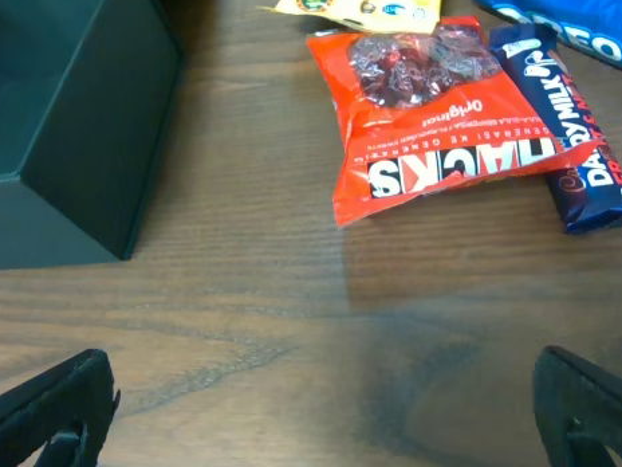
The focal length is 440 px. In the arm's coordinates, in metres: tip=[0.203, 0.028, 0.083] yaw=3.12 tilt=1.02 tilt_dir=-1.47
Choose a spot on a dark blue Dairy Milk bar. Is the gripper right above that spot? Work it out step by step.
Dark blue Dairy Milk bar: at (582, 132)
Going straight down, the gripper lands at: (364, 439)
Gap right in the image ≈ 0.113 m
Gap up in the image ≈ 0.127 m
Image right, in the arm's axes = (cos(yaw), sin(yaw)) = (cos(3.12), sin(3.12)) = (-1.000, 0.022)
Image up, in the arm's axes = (-sin(yaw), cos(yaw)) = (-0.022, -1.000)
Move = gap right * image right + gap up * image up = 0.113 * (-1.000, 0.022) + 0.127 * (-0.022, -1.000) = (-0.116, -0.125) m
Goal = tip + move = (0.203, 0.028) + (-0.116, -0.125) = (0.087, -0.097) m
Distance to move = sqrt((-0.116)^2 + (-0.125)^2) = 0.171 m
Lined up (within 0.02 m)? 0.171 >= 0.02, so no
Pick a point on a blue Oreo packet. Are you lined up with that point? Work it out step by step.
Blue Oreo packet: at (617, 32)
Going straight down, the gripper lands at: (364, 439)
Gap right in the image ≈ 0.146 m
Gap up in the image ≈ 0.186 m
Image right, in the arm's axes = (cos(yaw), sin(yaw)) = (cos(3.12), sin(3.12)) = (-1.000, 0.022)
Image up, in the arm's axes = (-sin(yaw), cos(yaw)) = (-0.022, -1.000)
Move = gap right * image right + gap up * image up = 0.146 * (-1.000, 0.022) + 0.186 * (-0.022, -1.000) = (-0.150, -0.183) m
Goal = tip + move = (0.203, 0.028) + (-0.150, -0.183) = (0.053, -0.155) m
Distance to move = sqrt((-0.150)^2 + (-0.183)^2) = 0.237 m
Lined up (within 0.02 m)? 0.237 >= 0.02, so no
